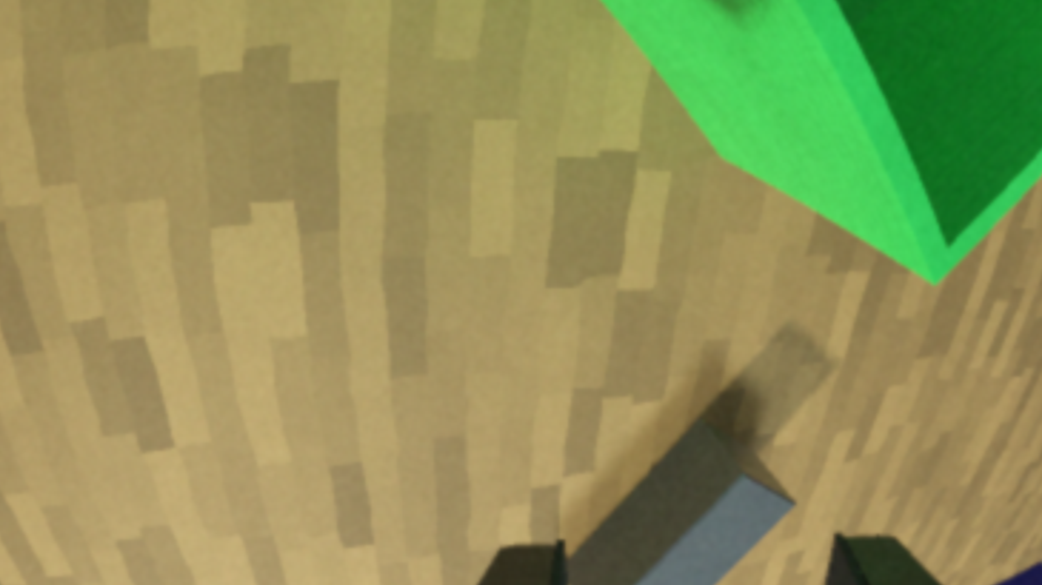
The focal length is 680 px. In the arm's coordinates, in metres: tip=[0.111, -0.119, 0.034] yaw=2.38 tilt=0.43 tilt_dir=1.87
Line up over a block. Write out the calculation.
Block: at (675, 535)
Where the gripper would land: (497, 244)
Gap right in the picture ≈ 0.040 m
Gap up in the picture ≈ -0.096 m
Picture right, in the arm's axes = (cos(yaw), sin(yaw)) = (cos(2.38), sin(2.38)) = (-0.724, 0.690)
Picture up, in the arm's axes = (-sin(yaw), cos(yaw)) = (-0.690, -0.724)
Move = gap right · picture right + gap up · picture up = 0.040 · (-0.724, 0.690) + (-0.096) · (-0.690, -0.724) = (0.037, 0.097) m
Target = tip + move = (0.111, -0.119) + (0.037, 0.097) = (0.148, -0.022) m
Distance to move = √(0.037² + 0.097²) = 0.104 m
Already lined up (within 0.02 m)? 0.104 ≥ 0.02, so no
